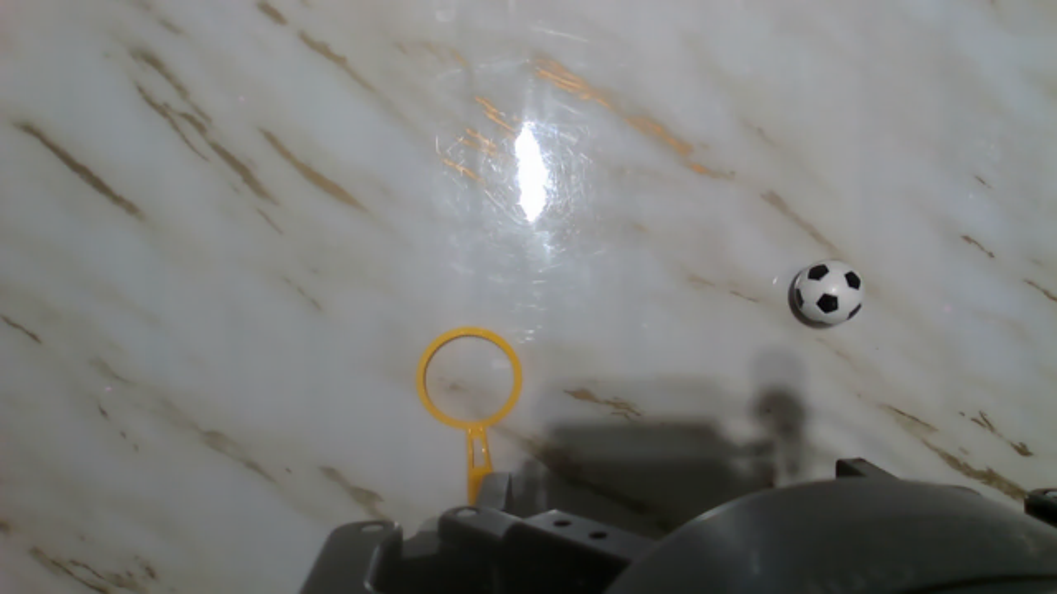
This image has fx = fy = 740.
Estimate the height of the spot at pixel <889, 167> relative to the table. 0.0 cm
